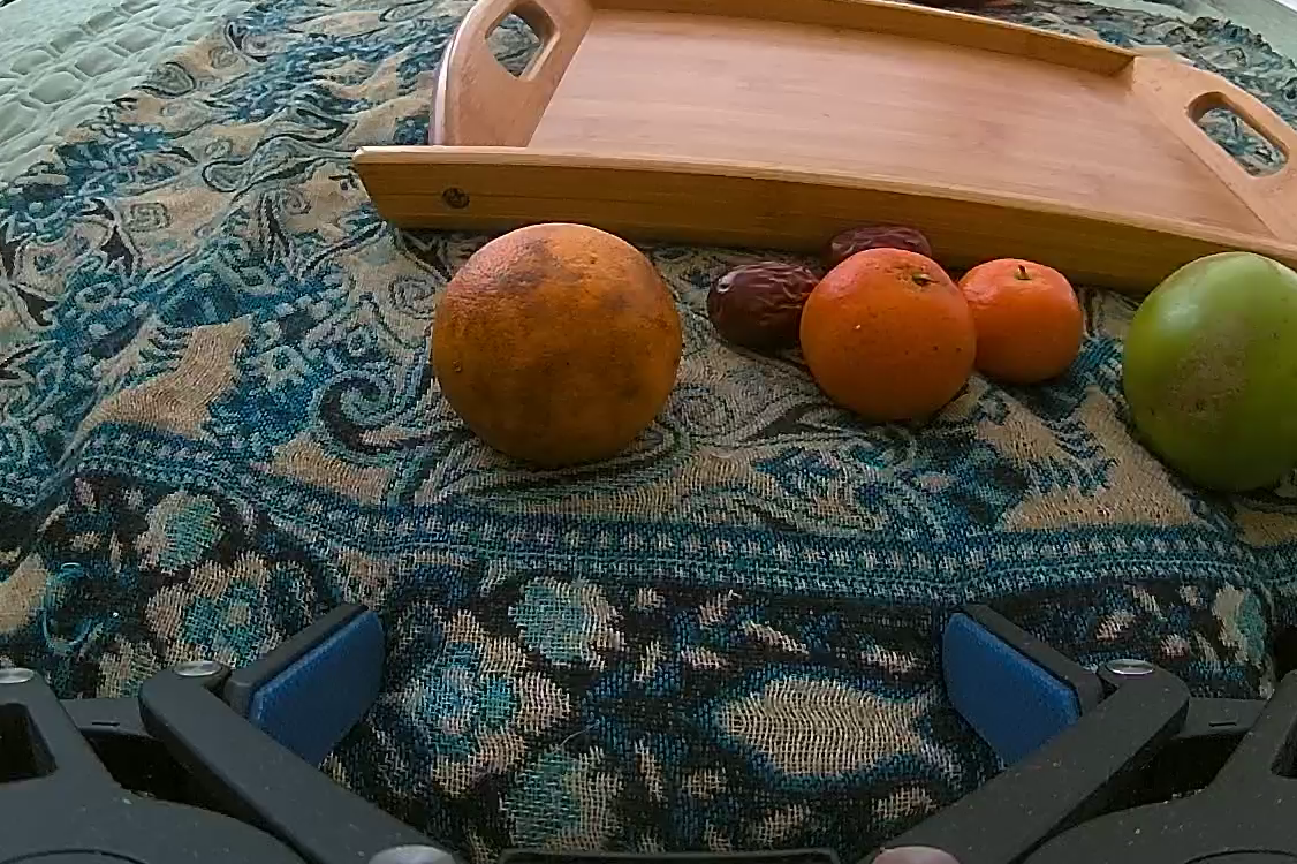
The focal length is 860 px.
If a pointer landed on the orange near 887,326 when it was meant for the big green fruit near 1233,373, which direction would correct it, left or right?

right

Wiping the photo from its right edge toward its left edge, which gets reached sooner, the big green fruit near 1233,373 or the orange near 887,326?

the big green fruit

